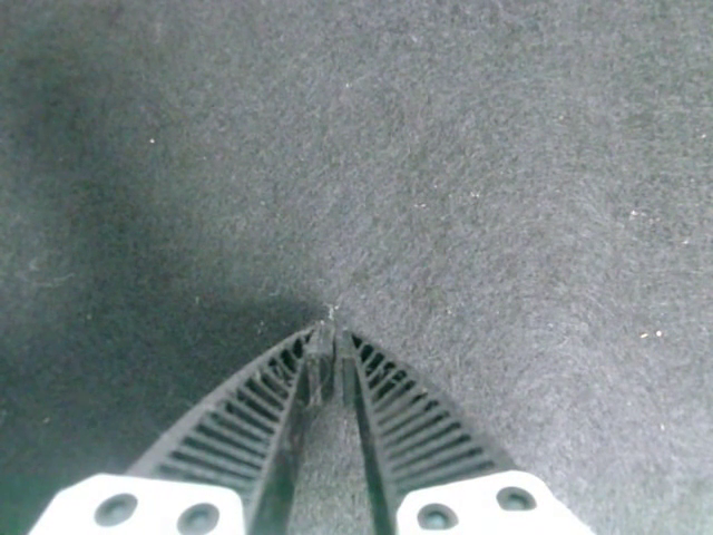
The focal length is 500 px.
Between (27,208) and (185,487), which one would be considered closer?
(185,487)

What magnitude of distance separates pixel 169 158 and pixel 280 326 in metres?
0.057

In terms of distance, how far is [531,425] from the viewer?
0.443 ft

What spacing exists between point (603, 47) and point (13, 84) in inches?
6.76

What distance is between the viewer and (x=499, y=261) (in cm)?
13.9

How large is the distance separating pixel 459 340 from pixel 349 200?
0.050 meters

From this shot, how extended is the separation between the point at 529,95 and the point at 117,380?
0.458 ft

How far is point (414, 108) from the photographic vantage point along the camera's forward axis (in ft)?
0.474

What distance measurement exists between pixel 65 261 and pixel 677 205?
17.2 centimetres

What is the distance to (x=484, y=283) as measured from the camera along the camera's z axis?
0.139 meters

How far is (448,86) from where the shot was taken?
0.145 meters

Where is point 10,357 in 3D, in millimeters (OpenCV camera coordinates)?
(-97, 24, 136)

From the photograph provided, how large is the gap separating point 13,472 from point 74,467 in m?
0.016

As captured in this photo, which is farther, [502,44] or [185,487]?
[502,44]

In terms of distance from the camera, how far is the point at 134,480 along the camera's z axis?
7.5cm

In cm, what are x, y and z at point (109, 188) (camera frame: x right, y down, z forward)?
(-7.3, -2.2, 14.2)

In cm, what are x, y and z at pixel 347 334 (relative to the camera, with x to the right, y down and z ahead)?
(-0.6, 1.8, 13.0)

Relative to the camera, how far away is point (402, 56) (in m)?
0.146

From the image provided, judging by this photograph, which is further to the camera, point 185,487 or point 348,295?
point 348,295

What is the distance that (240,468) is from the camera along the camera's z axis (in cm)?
8.4

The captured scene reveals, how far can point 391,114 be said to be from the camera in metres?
0.144
